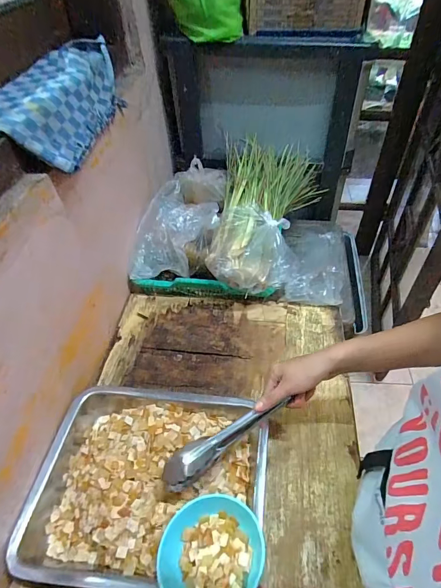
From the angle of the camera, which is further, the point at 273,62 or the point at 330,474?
the point at 273,62

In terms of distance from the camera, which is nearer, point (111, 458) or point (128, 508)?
point (128, 508)

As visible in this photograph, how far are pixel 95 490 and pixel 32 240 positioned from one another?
0.326 m

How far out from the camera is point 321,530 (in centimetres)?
46.7

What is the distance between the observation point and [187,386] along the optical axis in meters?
0.630

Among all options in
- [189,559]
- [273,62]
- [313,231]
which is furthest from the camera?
[313,231]

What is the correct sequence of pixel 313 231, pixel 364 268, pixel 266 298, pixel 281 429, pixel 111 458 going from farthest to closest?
pixel 364 268 > pixel 313 231 > pixel 266 298 > pixel 281 429 > pixel 111 458

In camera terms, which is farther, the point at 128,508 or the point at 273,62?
the point at 273,62

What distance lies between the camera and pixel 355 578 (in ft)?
1.405

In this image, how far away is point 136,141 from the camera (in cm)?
82.0

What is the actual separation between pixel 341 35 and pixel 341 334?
2.264ft

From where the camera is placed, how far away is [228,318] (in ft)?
2.394

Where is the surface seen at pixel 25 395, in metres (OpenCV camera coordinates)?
(-0.240, 0.126, 0.469)

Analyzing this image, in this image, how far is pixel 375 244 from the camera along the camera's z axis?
2.031 meters

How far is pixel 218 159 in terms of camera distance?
978mm

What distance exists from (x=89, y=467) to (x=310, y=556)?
31.2cm

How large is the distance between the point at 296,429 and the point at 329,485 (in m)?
0.090

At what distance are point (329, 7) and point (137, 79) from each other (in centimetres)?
45.4

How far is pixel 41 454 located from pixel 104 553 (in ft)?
0.498

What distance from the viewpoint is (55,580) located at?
0.433 meters

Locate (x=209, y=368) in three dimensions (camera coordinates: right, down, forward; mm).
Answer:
(-17, 135, 652)

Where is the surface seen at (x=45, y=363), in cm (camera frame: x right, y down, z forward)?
(-23.6, 9.5, 51.3)

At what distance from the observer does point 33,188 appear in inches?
18.03
